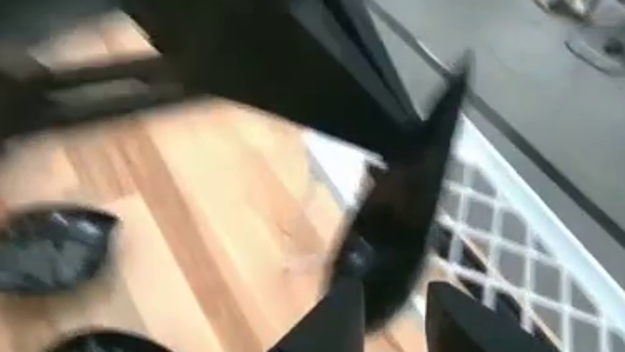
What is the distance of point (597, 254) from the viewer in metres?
1.608

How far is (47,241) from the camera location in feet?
1.377

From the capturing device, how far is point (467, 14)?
244.3cm

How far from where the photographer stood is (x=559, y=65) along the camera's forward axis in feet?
7.519

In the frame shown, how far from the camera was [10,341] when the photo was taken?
0.384m

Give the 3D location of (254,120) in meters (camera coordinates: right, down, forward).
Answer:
(-0.060, -0.057, 0.583)

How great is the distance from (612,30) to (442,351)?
2.832 meters

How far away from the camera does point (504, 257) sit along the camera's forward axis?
34.0cm

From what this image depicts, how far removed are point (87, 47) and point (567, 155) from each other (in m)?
1.730

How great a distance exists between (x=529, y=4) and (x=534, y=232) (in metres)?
2.584

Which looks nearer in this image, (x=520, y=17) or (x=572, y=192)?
(x=572, y=192)

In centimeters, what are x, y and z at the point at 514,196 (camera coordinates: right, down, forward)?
(14.1, 1.4, 37.3)

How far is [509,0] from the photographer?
2611 millimetres

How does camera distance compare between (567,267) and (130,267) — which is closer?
(567,267)

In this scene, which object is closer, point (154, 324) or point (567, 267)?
point (567, 267)

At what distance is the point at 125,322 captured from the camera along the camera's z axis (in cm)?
40.8

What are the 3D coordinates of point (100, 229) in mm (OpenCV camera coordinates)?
(-165, 42, 436)

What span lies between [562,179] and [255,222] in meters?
1.597

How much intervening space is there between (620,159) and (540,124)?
0.317 meters

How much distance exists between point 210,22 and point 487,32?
242.3 centimetres

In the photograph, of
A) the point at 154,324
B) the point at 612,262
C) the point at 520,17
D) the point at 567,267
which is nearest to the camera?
the point at 567,267

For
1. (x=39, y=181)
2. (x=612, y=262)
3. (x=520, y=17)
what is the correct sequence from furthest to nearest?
(x=520, y=17) → (x=612, y=262) → (x=39, y=181)

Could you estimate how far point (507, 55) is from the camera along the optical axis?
226.7 centimetres
